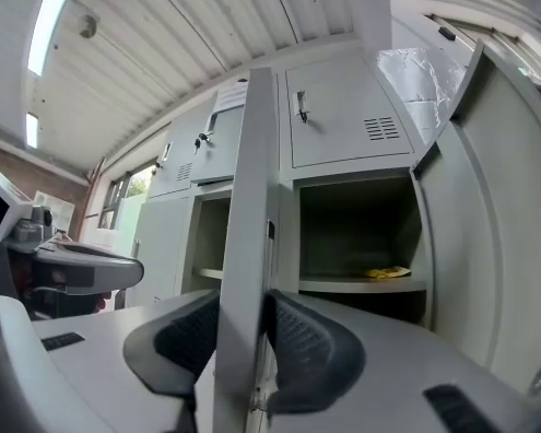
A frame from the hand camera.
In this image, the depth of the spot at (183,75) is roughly 1268 mm.
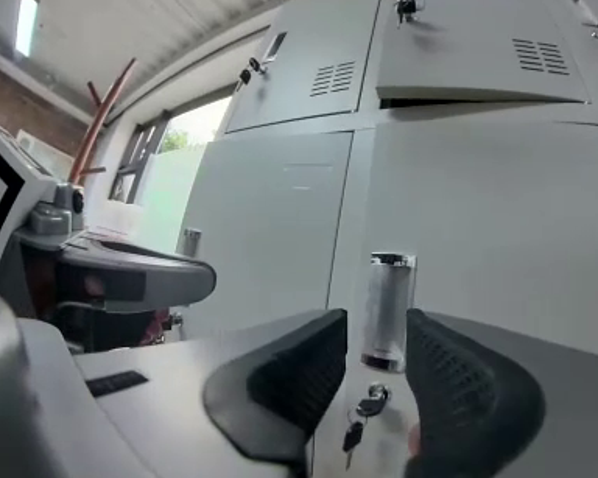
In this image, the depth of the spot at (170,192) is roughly 2187 mm.
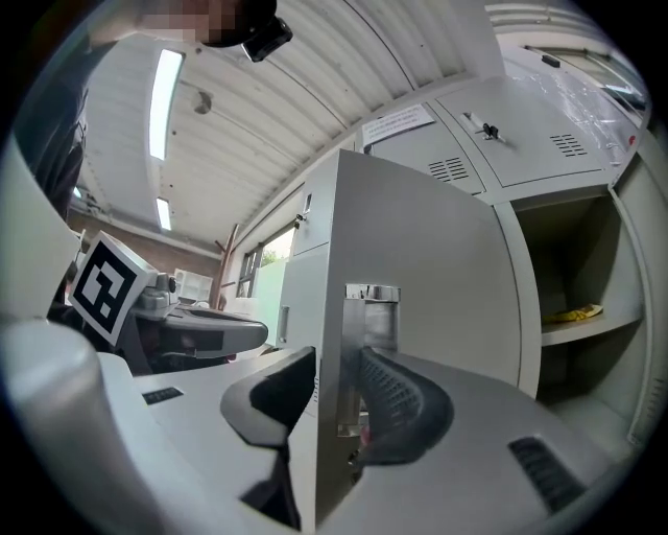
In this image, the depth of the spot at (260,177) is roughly 1897 mm.
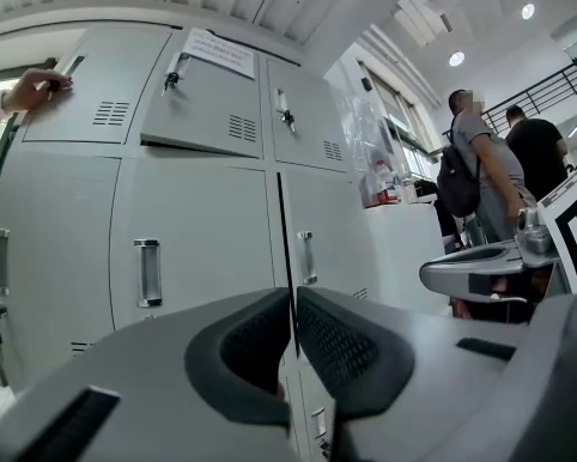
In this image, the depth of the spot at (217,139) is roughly 327 mm.
